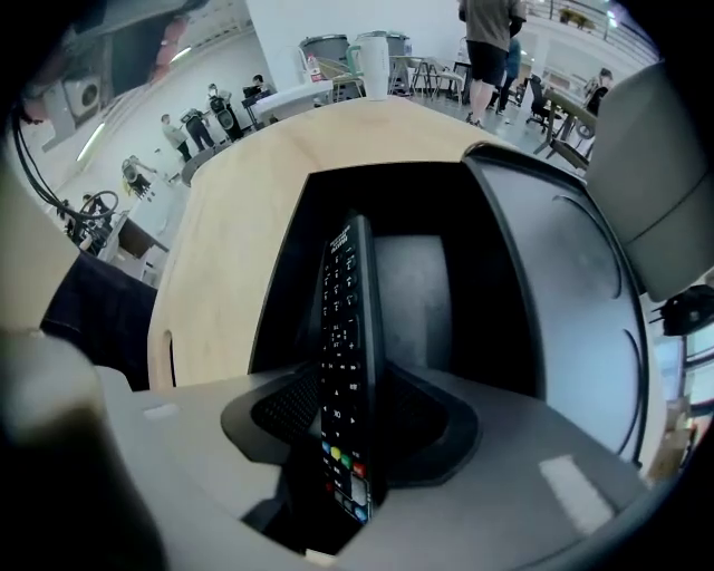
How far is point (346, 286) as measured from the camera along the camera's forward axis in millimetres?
112

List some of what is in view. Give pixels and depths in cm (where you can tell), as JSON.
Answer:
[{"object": "black remote control", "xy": [344, 334], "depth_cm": 10.3}, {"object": "open black storage box", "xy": [446, 279]}]

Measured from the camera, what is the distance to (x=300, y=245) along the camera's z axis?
0.416 feet

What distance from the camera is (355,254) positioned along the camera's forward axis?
115 mm

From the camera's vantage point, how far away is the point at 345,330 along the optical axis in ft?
0.339

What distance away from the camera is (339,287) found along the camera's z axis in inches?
4.52

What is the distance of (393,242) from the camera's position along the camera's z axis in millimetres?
165

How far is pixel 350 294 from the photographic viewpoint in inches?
4.34

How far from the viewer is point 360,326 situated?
10.3cm
